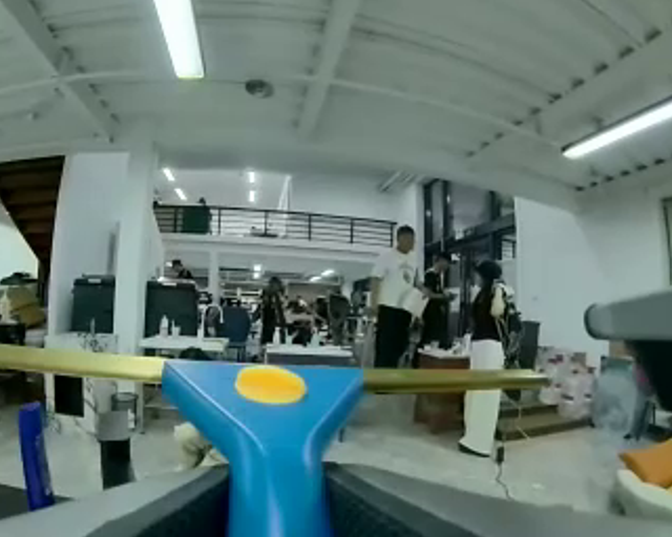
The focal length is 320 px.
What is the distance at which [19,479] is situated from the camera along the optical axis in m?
1.00

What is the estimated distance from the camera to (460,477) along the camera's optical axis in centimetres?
190.0

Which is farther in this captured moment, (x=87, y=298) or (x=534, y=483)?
(x=87, y=298)

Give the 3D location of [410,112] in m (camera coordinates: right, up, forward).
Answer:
(0.678, 1.378, 2.744)

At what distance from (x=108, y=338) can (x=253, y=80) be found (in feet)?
7.30

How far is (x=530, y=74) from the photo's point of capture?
81.70 inches

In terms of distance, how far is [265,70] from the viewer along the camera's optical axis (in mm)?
2179

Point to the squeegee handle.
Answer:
[282,502]

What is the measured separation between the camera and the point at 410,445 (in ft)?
7.97

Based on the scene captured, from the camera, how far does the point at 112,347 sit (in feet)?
7.09

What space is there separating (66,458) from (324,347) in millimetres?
2232

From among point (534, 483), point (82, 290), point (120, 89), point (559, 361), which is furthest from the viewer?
point (559, 361)

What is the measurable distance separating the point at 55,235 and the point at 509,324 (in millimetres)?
4206

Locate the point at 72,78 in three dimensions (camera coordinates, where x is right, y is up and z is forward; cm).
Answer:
(-171.7, 141.2, 159.8)

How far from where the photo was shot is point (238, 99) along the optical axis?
2496mm

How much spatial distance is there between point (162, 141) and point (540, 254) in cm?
510.4

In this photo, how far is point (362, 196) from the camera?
19.478ft

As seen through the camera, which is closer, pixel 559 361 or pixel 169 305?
pixel 169 305
